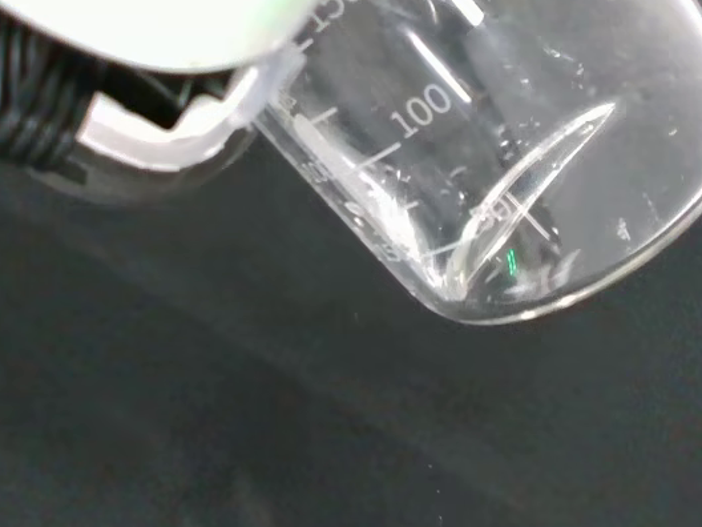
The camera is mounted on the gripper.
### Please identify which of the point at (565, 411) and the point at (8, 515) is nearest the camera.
The point at (8, 515) is closest.

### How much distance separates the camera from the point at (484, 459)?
Looks like 0.260 meters.

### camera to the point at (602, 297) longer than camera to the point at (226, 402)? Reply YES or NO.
YES

